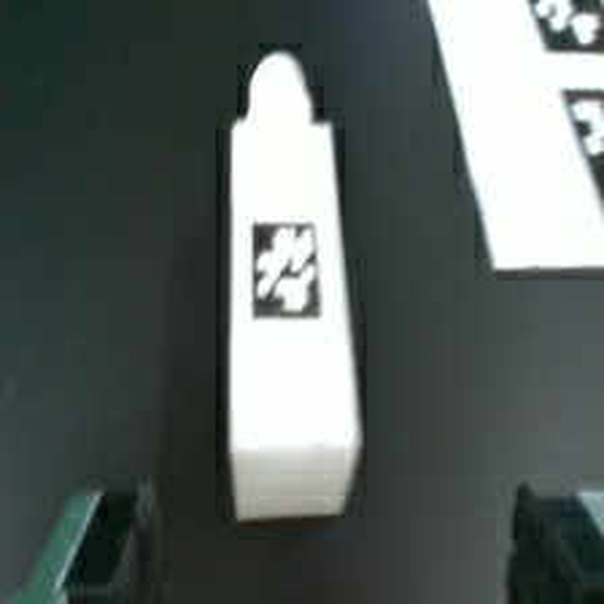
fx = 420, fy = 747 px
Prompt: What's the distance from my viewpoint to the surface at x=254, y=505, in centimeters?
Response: 11.6

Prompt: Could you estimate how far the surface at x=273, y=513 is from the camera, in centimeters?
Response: 12.0

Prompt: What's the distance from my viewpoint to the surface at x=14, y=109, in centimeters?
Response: 17.0

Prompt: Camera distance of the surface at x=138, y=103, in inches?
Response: 7.0

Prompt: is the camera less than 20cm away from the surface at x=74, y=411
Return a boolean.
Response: True

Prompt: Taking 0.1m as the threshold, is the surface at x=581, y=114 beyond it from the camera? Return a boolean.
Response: True

